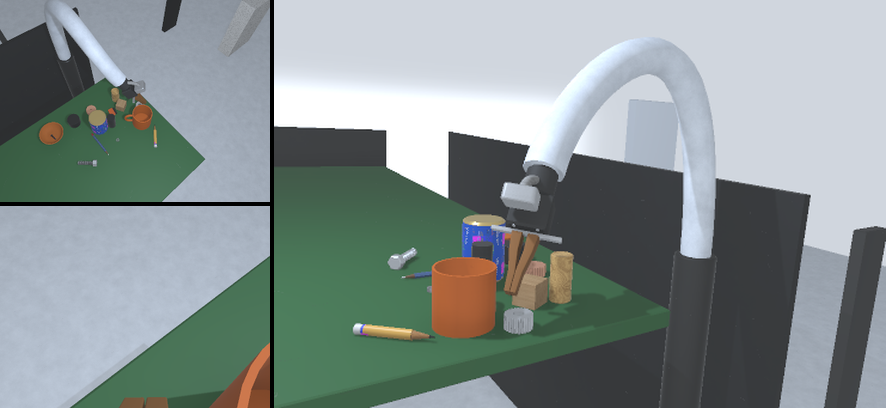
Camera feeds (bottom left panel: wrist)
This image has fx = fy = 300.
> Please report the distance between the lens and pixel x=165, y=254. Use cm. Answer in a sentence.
Seen from the camera, pixel x=165, y=254 lies at a depth of 143.1 cm.
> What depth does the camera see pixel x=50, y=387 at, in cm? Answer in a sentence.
The range from the camera to pixel x=50, y=387 is 109.9 cm.
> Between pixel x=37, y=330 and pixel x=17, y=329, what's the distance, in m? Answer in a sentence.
As the crow flies, pixel x=37, y=330 to pixel x=17, y=329 is 0.074 m.
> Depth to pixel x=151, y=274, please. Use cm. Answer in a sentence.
Pixel x=151, y=274 lies at roughly 136.8 cm from the camera.
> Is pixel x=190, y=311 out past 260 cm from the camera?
nope
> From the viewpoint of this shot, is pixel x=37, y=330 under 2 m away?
yep
